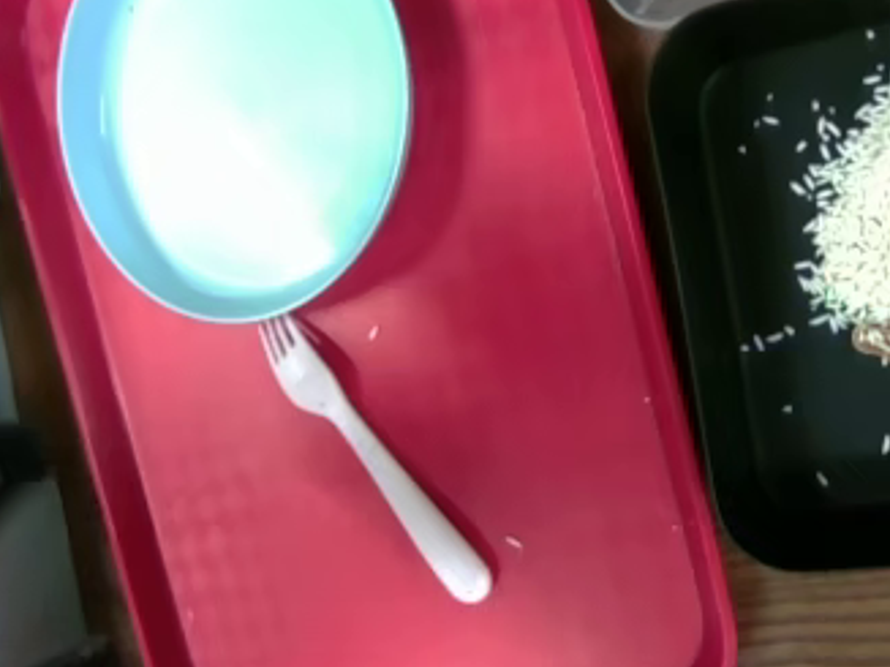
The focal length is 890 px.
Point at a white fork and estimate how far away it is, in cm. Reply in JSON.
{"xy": [311, 387], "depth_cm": 38.8}
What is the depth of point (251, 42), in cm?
38.1
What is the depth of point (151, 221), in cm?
41.1
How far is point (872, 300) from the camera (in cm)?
30.5
